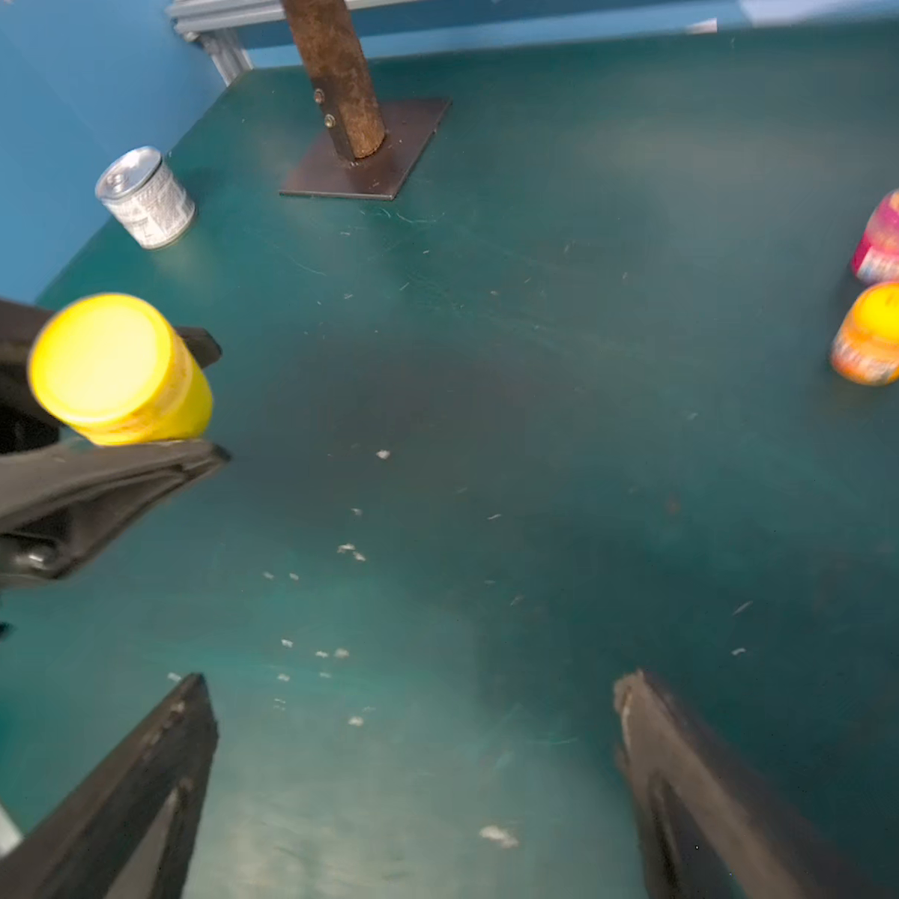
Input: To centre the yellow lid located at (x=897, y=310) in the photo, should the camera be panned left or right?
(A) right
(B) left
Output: A
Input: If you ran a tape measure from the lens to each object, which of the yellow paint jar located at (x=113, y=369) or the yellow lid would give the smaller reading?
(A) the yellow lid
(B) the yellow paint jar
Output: B
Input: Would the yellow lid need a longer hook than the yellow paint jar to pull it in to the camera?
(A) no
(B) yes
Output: B
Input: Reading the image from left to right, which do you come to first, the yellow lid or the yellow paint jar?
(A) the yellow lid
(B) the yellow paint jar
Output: B
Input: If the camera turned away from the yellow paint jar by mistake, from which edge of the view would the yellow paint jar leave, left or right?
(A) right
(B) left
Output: B
